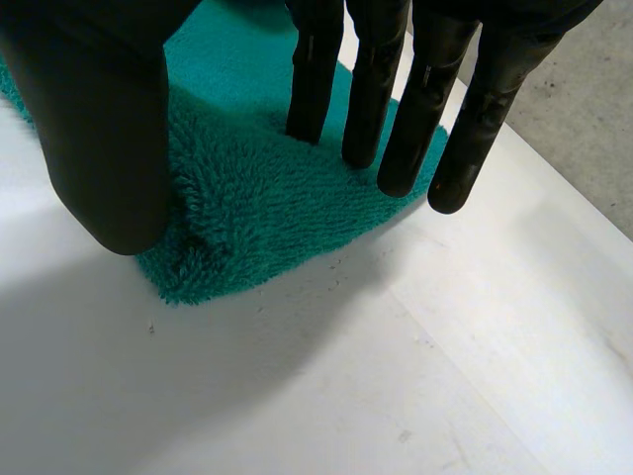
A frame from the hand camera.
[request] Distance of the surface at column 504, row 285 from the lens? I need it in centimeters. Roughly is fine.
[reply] 24 centimetres
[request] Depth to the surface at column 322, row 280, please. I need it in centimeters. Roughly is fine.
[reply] 16 centimetres
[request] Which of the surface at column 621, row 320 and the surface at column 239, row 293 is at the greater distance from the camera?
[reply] The surface at column 621, row 320
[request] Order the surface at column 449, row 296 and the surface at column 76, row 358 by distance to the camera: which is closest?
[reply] The surface at column 76, row 358
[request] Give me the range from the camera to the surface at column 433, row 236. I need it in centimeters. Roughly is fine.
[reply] 23 centimetres
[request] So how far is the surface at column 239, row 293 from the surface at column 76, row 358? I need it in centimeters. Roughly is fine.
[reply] 5 centimetres
